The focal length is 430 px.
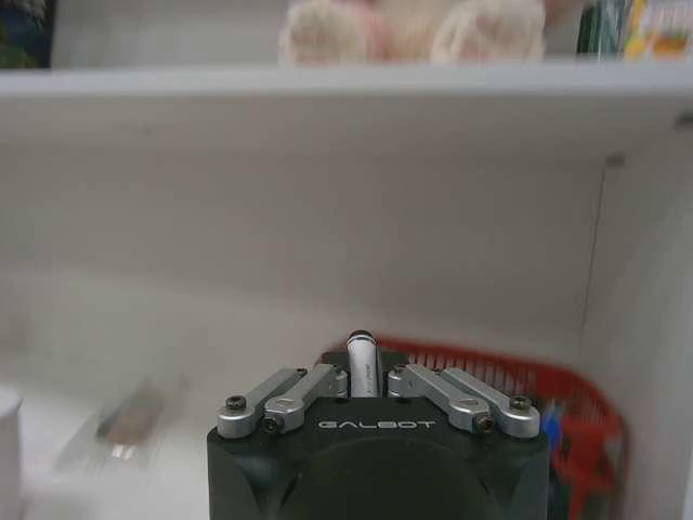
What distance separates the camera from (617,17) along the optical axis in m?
0.31

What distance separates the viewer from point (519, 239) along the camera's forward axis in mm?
467

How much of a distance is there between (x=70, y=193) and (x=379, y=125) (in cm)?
53.6

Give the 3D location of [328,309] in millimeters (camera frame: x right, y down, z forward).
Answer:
(-15, 57, 534)

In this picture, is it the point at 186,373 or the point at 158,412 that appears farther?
the point at 186,373

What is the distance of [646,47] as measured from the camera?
264 millimetres

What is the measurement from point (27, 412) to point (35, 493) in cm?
17.5

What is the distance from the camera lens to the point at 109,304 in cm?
63.3

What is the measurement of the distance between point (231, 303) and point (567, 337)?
413 millimetres

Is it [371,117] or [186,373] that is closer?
[371,117]

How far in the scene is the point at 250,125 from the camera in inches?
15.19

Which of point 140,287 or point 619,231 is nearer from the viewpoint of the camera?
point 619,231

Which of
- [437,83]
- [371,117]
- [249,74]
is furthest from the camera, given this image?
[371,117]

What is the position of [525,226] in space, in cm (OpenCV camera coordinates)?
(20.4, -4.1, 46.5)

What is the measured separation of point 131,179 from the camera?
0.61 m

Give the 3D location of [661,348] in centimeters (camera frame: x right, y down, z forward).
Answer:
(21.1, 5.5, 27.6)

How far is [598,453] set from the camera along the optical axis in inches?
12.06

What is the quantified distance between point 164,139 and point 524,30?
0.40 meters

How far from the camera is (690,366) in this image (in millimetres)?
240

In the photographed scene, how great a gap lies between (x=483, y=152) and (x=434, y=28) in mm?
126

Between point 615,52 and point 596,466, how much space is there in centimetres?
30.7

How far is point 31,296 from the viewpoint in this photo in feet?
2.22

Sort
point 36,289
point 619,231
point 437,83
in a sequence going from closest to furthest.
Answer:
1. point 437,83
2. point 619,231
3. point 36,289
